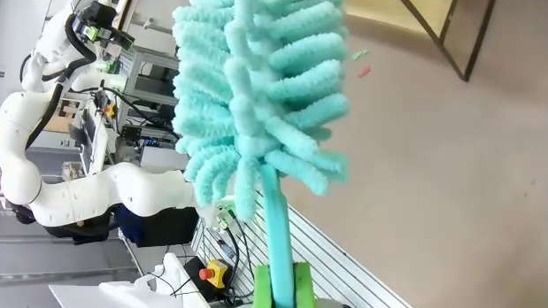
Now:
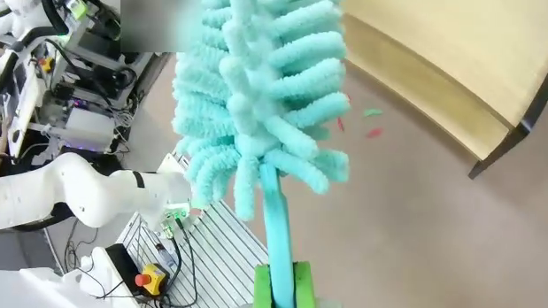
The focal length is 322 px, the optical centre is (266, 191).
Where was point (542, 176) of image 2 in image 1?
[533, 55]
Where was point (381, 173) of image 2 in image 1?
[382, 108]
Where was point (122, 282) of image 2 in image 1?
[189, 280]
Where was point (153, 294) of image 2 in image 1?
[218, 287]
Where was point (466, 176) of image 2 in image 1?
[460, 80]
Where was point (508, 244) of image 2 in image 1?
[521, 135]
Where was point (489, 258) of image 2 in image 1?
[504, 156]
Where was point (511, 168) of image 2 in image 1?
[499, 58]
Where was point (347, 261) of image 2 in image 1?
[370, 202]
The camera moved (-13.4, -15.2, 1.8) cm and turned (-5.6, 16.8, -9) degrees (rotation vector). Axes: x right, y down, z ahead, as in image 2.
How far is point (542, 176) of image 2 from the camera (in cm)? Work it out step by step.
In image 1: (533, 55)
Lens distortion: too large to triangulate
Depth ≈ 38.1 cm
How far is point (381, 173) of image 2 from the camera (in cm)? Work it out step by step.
In image 1: (382, 108)
Lens distortion: too large to triangulate
Depth ≈ 55.6 cm
